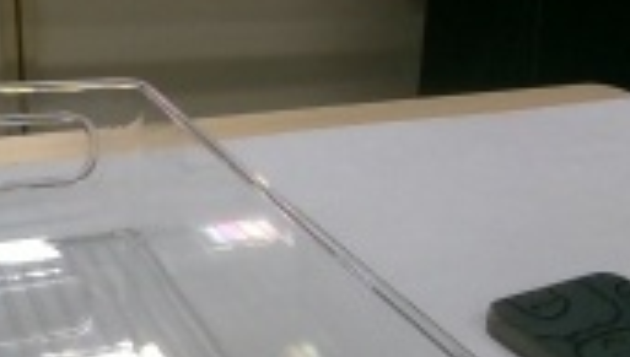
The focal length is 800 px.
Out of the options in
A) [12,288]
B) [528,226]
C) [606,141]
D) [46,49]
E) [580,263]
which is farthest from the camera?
[46,49]

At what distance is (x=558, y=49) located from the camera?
1745 mm

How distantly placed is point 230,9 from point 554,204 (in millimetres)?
1424

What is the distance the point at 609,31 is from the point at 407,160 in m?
1.334

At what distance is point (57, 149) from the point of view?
1.118 feet

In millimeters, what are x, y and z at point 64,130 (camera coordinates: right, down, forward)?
(-108, -20, 338)

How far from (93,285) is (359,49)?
178.0 cm

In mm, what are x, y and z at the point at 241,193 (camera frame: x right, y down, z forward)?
(-24, 5, 258)

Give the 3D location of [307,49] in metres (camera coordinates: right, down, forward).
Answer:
(-0.022, -0.310, 1.959)

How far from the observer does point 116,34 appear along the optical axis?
1.655 m

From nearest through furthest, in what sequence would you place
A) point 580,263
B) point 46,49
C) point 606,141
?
1. point 580,263
2. point 606,141
3. point 46,49

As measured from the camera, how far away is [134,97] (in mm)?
339

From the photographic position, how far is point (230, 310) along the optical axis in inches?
11.02

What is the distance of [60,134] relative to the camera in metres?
0.338

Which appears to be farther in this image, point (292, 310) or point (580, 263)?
point (580, 263)

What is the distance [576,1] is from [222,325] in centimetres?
158.1

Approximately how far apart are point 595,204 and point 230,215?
27.3 cm

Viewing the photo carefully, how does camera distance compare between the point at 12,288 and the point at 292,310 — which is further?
the point at 12,288

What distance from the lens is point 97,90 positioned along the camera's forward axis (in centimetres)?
33.5

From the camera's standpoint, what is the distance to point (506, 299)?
32.8cm

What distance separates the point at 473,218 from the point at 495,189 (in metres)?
0.049

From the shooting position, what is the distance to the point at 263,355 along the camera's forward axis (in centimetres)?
26.0

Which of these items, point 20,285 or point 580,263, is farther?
point 580,263
